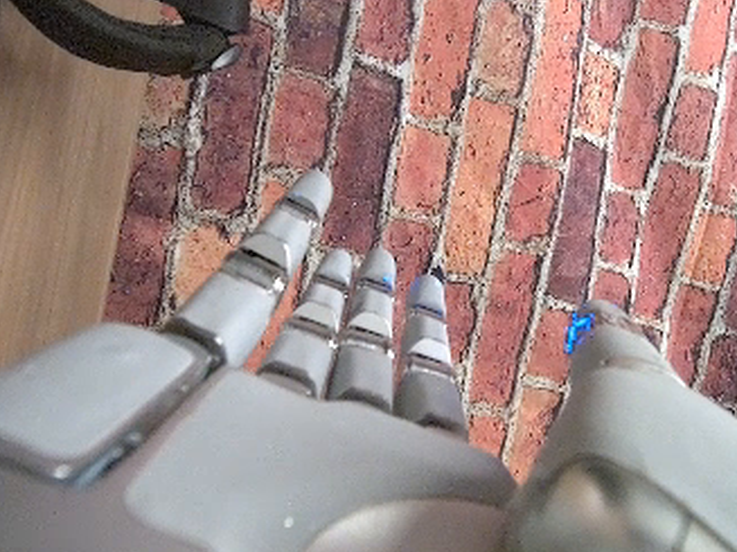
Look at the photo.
How far from the camera would you say the surface at (361, 21) is?
[A] 46.4 inches
[B] 220.4 inches
[C] 21.3 inches
[D] 101.1 inches

C

Checking: how far is the surface at (483, 433) from the surface at (305, 55)?
[A] 6.5 inches
[B] 3.9 inches
[C] 10.8 inches
[D] 17.8 inches

D

Report the point-to-point distance between the surface at (627, 228) and the surface at (708, 109).
[A] 11.8 inches
[B] 20.3 inches
[C] 6.9 inches

C

Determine the distance from the surface at (496, 255) to the surface at (361, 21).
[A] 5.1 inches
[B] 11.1 inches
[C] 1.1 inches
[D] 2.3 inches

B

Can you see whether the surface at (627, 228) or the surface at (305, 55) is farther from the camera?
[A] the surface at (627, 228)
[B] the surface at (305, 55)

A

